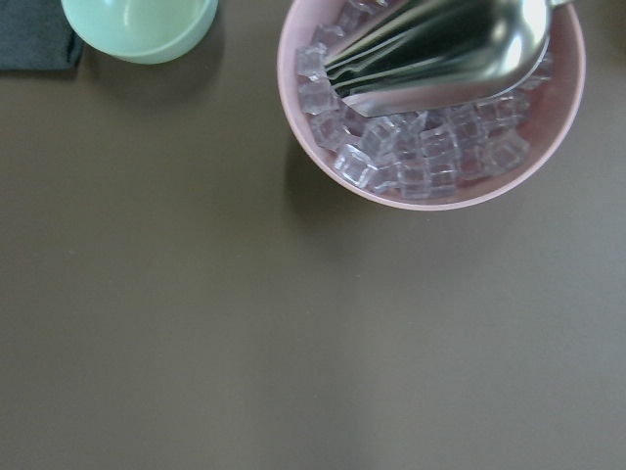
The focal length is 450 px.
Pixel (414,312) vs pixel (449,45): is the first one nearer the camera?
[A] Yes [B] No
-> B
Does pixel (418,136) sit beyond the 20 cm mark from the camera?
[A] No [B] Yes
-> B
Depth to pixel (61,137), please.
[A] 42.3 cm [B] 59.3 cm [C] 21.5 cm [D] 30.2 cm
-> A
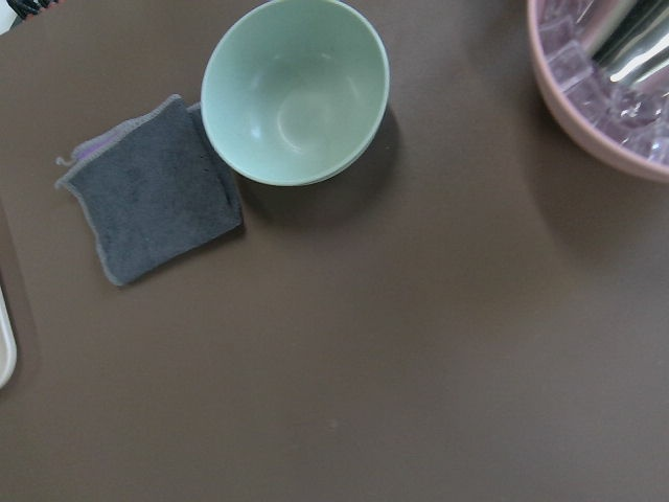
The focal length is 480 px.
Pixel (268,177) vs pixel (65,429): is the first one nearer the camera?
[A] Yes [B] No
-> A
Does pixel (490,123) sit beyond the 64 cm mark from the camera?
[A] No [B] Yes
-> A
Depth to pixel (182,386), please.
[A] 38.4 cm [B] 140.2 cm [C] 73.4 cm
-> A
